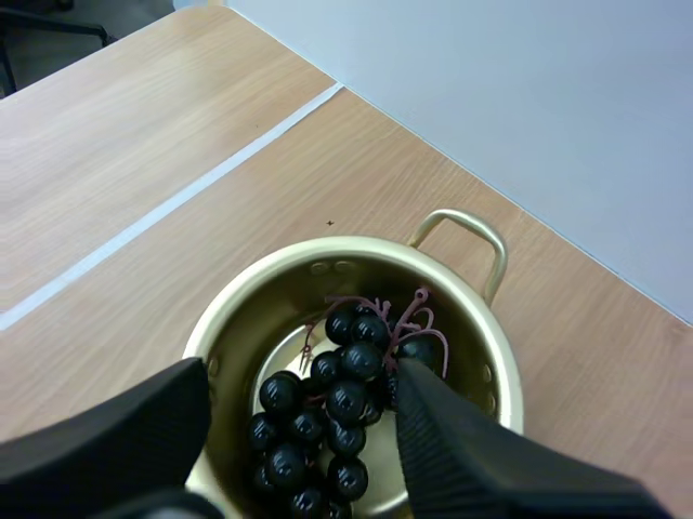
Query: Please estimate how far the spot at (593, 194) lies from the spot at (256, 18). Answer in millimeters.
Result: About 371 mm
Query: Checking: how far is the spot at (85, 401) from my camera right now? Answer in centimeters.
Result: About 26.5 cm
